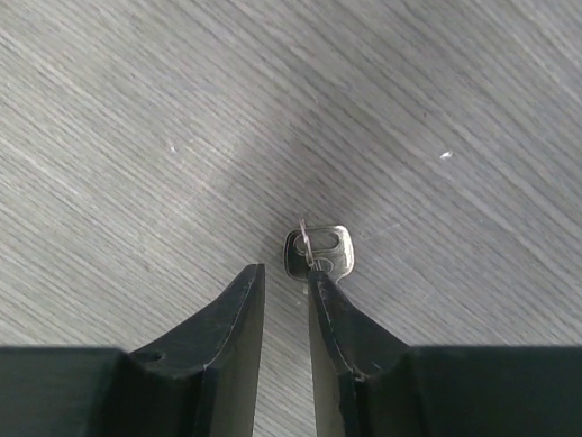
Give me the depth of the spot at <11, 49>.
The depth is 14.0 centimeters.
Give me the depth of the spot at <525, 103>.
The depth is 14.2 centimeters.
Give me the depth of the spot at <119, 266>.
The depth is 15.8 centimeters.
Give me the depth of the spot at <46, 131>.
The depth is 14.6 centimeters.
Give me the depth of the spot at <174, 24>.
The depth is 13.7 centimeters.
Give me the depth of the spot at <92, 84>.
The depth is 14.2 centimeters.
